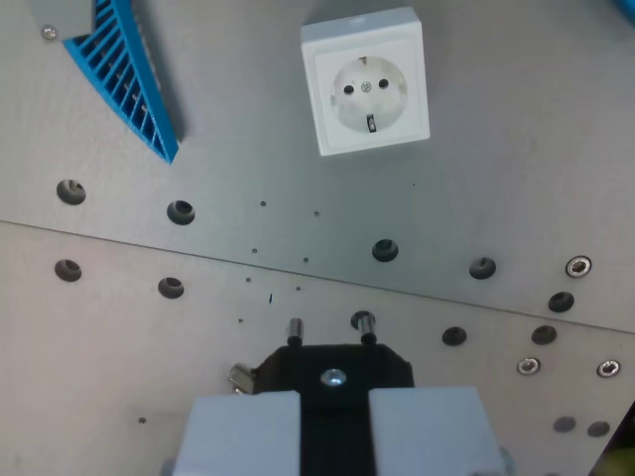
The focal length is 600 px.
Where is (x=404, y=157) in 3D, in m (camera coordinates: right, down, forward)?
(0.053, -0.055, 0.383)

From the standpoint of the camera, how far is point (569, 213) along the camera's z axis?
0.40m

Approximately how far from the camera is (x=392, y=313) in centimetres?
44.1

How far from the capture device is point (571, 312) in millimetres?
442

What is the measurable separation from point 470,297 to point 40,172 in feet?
1.00

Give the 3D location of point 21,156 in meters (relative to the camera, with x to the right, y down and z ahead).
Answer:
(-0.189, -0.055, 0.383)

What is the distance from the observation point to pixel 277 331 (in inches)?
17.67

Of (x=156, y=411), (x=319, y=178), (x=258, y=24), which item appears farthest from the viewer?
(x=156, y=411)

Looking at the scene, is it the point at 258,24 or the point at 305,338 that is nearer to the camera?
the point at 258,24

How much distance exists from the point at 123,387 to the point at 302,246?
0.19 metres

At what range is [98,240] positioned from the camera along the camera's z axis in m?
0.41

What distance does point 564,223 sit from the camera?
0.41 m

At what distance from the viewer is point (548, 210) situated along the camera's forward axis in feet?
1.32

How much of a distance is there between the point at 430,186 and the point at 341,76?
110 mm

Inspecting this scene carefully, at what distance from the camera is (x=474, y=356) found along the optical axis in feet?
1.51

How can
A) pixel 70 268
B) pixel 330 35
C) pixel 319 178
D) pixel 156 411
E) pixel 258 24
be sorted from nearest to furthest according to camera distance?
pixel 330 35, pixel 258 24, pixel 319 178, pixel 70 268, pixel 156 411

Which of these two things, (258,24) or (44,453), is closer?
(258,24)

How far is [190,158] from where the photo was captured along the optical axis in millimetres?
382

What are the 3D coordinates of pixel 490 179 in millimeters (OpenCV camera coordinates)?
(110, -41, 391)

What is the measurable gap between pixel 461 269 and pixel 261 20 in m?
0.21

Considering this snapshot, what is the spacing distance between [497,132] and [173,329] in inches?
10.52

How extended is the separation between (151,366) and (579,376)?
332 mm

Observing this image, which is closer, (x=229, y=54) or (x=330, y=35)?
(x=330, y=35)
